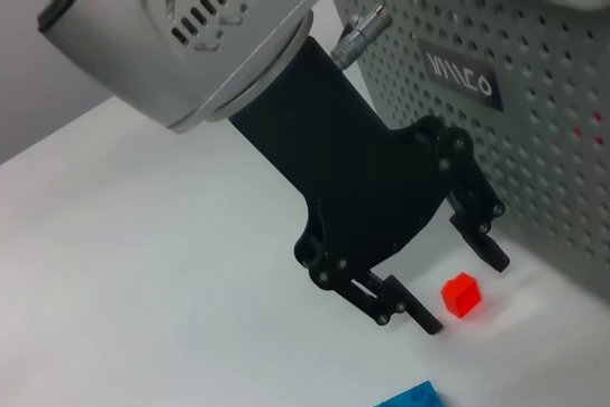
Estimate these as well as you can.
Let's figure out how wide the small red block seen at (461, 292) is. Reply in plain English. About 0.7 inches across.
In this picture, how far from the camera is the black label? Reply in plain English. Depth: 11.3 inches.
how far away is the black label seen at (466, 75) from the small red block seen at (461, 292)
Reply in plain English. 4.0 inches or so.
